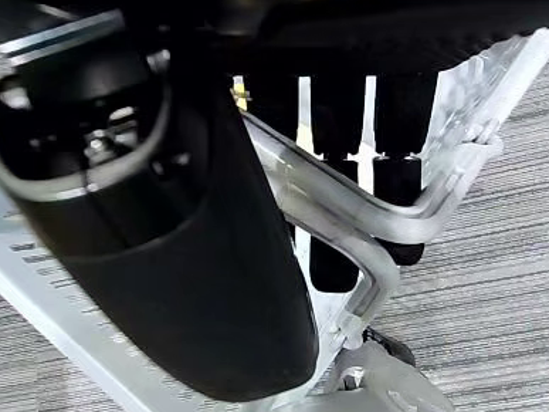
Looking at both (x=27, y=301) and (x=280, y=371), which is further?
(x=27, y=301)

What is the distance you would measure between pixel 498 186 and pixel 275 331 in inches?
25.91

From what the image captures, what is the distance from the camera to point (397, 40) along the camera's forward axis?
6.1cm

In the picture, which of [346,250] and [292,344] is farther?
[346,250]

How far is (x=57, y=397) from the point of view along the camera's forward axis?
722 mm

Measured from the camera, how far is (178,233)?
2.27 inches

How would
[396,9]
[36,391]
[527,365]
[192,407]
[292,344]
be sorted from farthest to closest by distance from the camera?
[36,391], [527,365], [192,407], [292,344], [396,9]

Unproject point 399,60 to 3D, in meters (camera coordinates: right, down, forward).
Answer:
(0.021, -0.024, 0.070)

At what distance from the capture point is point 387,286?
0.124 metres

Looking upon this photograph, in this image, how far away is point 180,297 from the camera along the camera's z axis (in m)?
0.065

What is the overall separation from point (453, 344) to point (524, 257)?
16.4cm

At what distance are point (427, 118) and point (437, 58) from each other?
0.172ft

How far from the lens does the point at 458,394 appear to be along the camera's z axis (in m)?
0.581

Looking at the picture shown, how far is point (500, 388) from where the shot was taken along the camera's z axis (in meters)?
0.571

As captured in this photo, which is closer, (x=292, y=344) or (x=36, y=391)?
(x=292, y=344)

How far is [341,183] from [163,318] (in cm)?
5.4

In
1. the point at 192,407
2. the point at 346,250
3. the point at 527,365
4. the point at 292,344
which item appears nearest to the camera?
the point at 292,344

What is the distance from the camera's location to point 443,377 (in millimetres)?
590

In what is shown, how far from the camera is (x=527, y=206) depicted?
2.027 feet

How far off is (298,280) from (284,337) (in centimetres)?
1.1

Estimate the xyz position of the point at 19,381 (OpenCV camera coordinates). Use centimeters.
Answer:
(-42.3, 29.2, 74.3)

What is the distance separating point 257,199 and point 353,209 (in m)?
0.046

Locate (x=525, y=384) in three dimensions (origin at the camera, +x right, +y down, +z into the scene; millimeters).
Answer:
(346, 245, 564)
